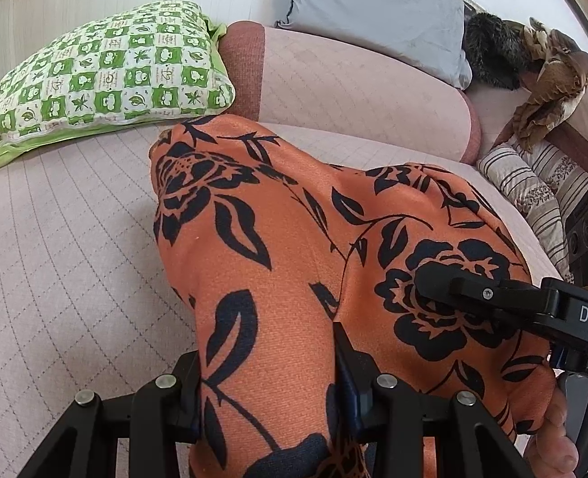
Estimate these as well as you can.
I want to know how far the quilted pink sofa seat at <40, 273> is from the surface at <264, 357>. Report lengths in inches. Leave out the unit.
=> 10.2
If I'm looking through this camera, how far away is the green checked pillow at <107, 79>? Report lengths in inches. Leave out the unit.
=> 12.0
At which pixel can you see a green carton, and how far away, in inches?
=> Not in frame.
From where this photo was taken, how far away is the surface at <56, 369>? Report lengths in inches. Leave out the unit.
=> 5.1
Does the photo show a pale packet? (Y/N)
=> N.
